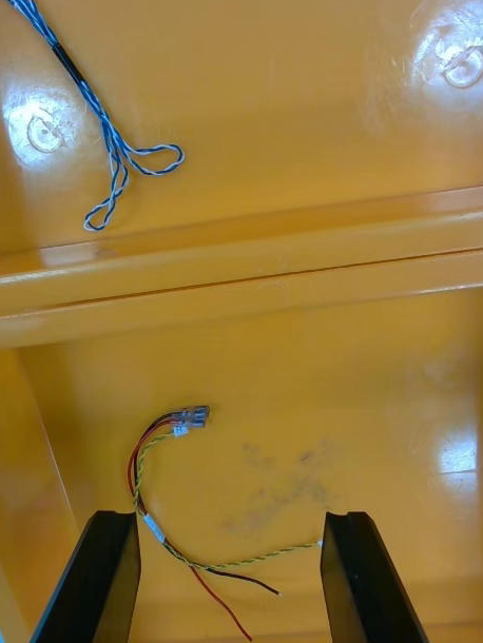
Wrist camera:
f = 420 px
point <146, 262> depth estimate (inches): 6.4
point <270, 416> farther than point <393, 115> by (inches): 2.0
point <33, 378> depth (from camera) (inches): 9.8
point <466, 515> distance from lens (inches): 10.9
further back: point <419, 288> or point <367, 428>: point <367, 428>
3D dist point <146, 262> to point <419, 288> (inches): 4.2
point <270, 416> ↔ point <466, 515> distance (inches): 6.0
